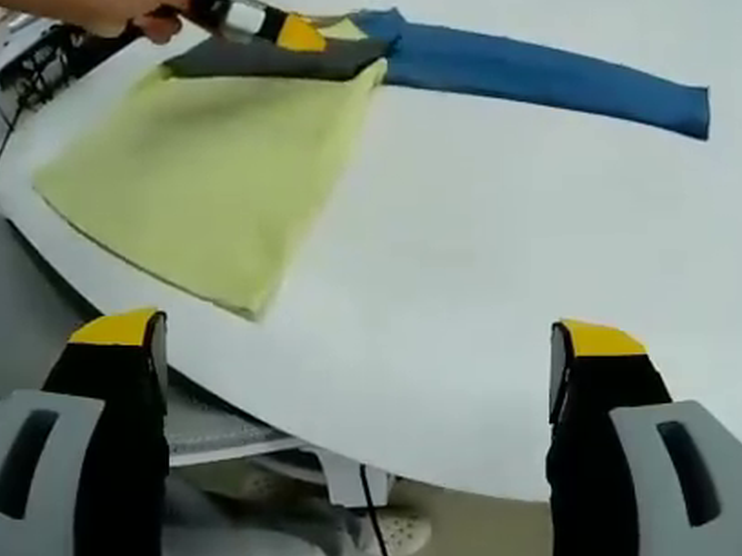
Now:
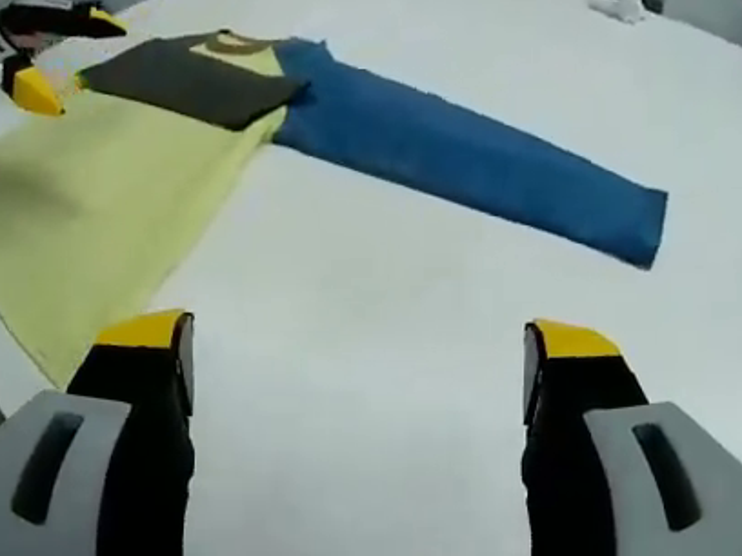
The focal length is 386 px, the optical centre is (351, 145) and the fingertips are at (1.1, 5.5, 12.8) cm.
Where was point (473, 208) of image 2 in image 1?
[565, 108]
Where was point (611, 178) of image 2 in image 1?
[662, 82]
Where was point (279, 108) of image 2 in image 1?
[378, 59]
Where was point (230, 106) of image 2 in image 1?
[333, 63]
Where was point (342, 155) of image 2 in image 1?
[449, 85]
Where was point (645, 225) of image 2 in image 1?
[696, 111]
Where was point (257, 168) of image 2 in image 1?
[378, 106]
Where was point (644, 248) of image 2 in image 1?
[699, 124]
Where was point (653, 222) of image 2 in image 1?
[702, 108]
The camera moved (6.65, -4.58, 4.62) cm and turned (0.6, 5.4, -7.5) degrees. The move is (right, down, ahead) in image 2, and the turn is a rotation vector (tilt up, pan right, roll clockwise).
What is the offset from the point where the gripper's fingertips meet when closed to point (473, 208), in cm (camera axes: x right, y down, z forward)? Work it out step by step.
Match in image 1: (565, 108)
Lens distortion: large, but it mostly cancels out here
Corrected for the turn = (565, 108) rotated by (-0.6, -5.4, 7.5) degrees = (522, 138)
Parallax in y = 138 - 208 = -70 px
Pixels from centre = 138 - 145 = -7 px
Depth = (focal length * move down - pixels from centre * move ahead) / parallax = (386 * (-4.58) - (-7) * 4.62) / (-70) = (-1767.88 - (-32.34)) / (-70) = -1735.54 / (-70) = 24.8 cm
Right of the camera ≈ 8.3 cm
Down from the camera ≈ 4.2 cm
Offset = (right, down, depth) - fingertips = (8.3, 4.2, 24.8) - (1.1, 5.5, 12.8) = (7.2, -1.3, 12.0) cm
Would the fingertips close on that exact spot? no
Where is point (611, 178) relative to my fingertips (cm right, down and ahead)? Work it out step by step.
Match in image 1: (662, 82)
Lens distortion: too large to triangulate
Depth ≈ 25.2 cm
Right of the camera ≈ 20.4 cm
Down from the camera ≈ 2.6 cm
Offset = (right, down, depth) - fingertips = (20.4, 2.6, 25.2) - (1.1, 5.5, 12.8) = (19.3, -2.9, 12.4) cm
Would the fingertips close on that exact spot? no
